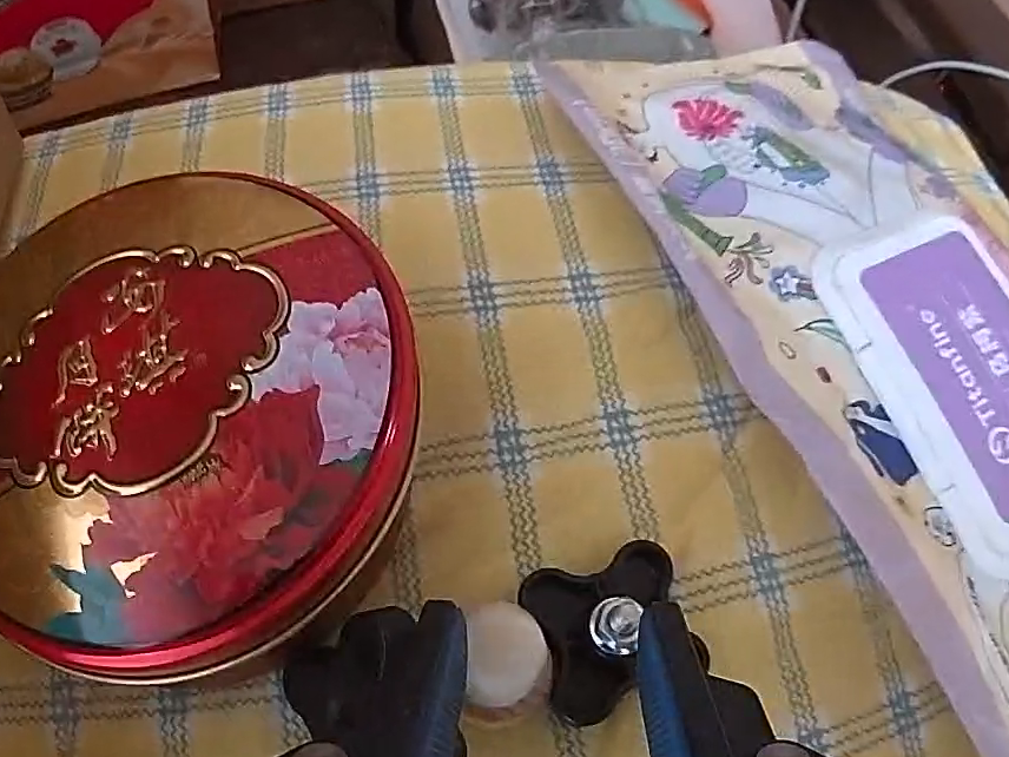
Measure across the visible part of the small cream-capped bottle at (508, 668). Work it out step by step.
Physical size ≈ 2.2 cm
Endpoints: (506, 601), (510, 717)
Size in pixels = √((510 − 506)² + (717 − 601)²) = 116 px
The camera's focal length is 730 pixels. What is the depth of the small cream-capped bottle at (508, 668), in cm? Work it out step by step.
Distance from the camera = focal length × physical size / size in pixels = 730 × 2.2 / 116 = 13.8 cm
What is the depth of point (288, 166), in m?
0.211
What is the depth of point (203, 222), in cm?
13.9
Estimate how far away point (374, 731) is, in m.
0.084
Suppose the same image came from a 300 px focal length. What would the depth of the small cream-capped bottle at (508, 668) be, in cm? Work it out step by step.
Distance from the camera = focal length × physical size / size in pixels = 300 × 2.2 / 116 = 5.7 cm
